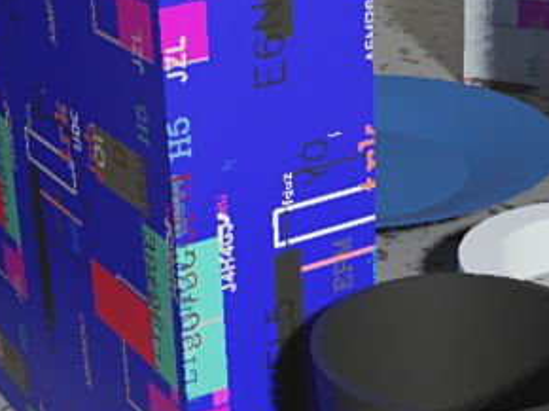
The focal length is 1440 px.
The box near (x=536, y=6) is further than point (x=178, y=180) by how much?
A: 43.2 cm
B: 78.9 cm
A: 43.2 cm
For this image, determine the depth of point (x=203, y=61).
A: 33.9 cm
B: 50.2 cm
A: 33.9 cm
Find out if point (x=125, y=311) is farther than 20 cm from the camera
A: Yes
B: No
A: Yes
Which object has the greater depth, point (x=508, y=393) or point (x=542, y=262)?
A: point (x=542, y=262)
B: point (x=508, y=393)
A: point (x=542, y=262)
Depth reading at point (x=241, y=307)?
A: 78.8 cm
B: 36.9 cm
B: 36.9 cm
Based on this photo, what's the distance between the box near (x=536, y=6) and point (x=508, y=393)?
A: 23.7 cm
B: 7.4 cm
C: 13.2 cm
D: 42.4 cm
D: 42.4 cm
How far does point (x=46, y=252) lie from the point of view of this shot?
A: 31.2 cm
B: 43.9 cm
B: 43.9 cm
